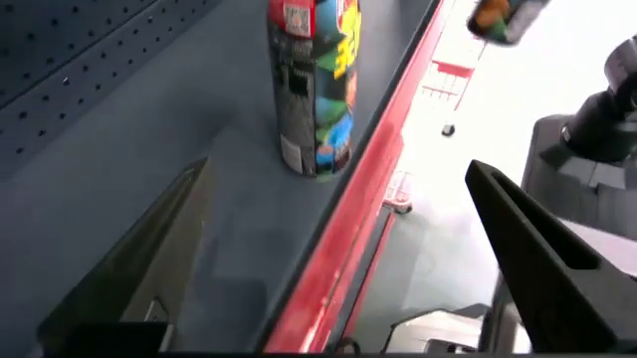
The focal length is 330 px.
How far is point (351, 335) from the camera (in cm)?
105.8
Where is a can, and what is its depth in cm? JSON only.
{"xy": [313, 25], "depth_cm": 19.5}
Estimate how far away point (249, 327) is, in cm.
22.8
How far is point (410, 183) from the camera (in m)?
1.351
